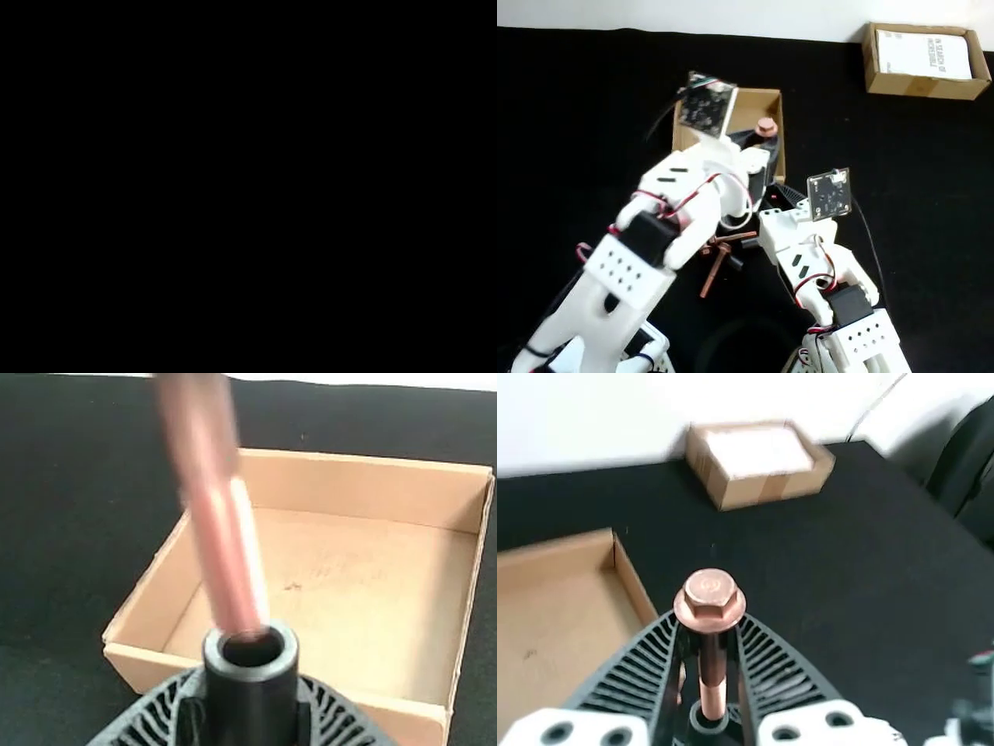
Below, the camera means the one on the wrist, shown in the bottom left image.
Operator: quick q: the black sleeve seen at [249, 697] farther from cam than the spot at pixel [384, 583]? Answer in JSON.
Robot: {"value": false}
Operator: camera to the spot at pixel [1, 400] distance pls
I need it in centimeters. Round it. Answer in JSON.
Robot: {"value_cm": 56}
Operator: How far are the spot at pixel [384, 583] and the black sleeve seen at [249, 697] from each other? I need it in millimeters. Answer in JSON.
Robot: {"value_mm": 211}
